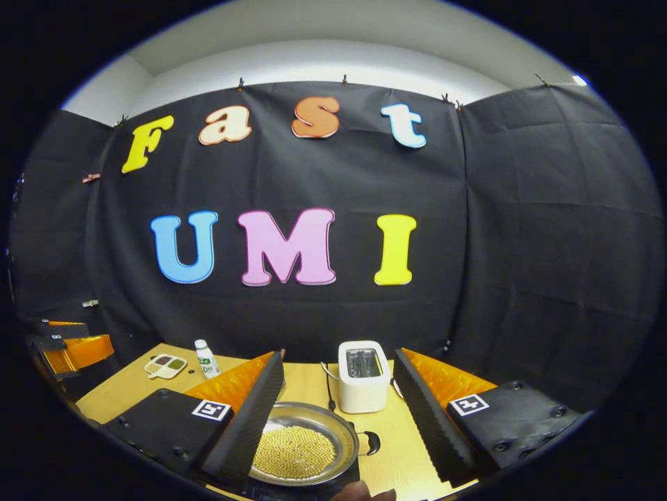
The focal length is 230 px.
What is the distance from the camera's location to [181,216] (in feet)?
2.500

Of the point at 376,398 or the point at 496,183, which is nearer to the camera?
the point at 376,398

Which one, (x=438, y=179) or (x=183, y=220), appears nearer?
(x=183, y=220)

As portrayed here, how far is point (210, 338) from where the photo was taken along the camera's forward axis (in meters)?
0.828

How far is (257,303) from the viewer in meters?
0.849

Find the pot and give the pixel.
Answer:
(299, 452)

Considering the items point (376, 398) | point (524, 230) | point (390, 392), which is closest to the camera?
point (376, 398)

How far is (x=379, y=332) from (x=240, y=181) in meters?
0.935

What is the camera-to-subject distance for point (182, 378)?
1.806 ft

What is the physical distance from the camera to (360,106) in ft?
2.805

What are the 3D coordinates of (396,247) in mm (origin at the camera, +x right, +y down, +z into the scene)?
(256, -15, 882)

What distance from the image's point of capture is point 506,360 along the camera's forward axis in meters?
0.614

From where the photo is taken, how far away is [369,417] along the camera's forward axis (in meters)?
0.429

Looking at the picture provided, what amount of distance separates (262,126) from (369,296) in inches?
37.44

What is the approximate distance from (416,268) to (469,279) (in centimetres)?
29.1

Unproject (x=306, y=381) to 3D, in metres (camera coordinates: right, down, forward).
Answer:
(-0.091, 0.499, 0.627)

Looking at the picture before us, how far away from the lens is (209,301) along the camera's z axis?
2.678ft

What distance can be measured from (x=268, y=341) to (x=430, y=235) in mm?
872
